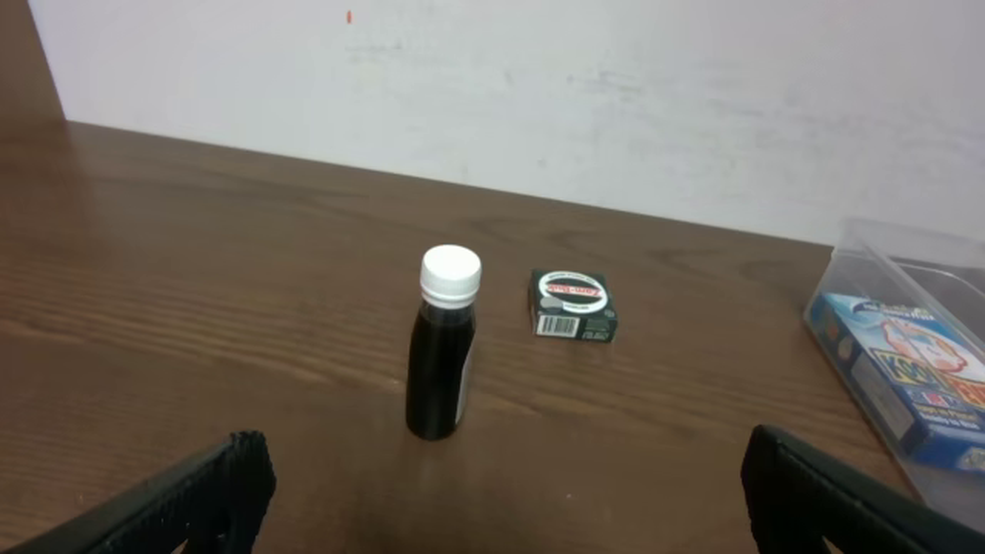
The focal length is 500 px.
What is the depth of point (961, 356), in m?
0.348
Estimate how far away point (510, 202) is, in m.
0.588
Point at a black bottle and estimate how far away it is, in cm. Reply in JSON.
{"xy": [444, 365], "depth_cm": 26.4}
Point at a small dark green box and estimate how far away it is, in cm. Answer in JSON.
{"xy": [573, 302], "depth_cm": 38.6}
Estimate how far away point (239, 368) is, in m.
0.318
